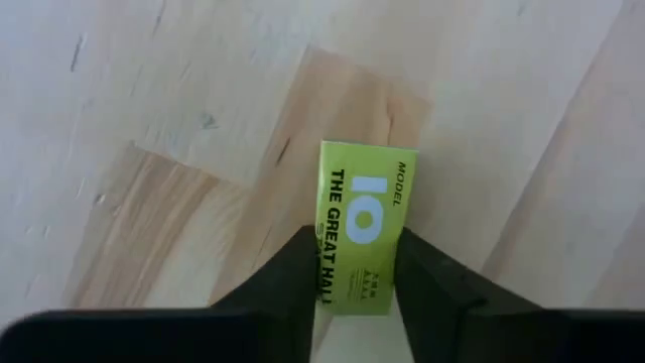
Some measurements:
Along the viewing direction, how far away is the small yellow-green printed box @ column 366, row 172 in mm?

Roughly 89mm

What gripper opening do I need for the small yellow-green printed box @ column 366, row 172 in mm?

Roughly 24mm

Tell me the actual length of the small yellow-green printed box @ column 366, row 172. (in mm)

Roughly 50mm

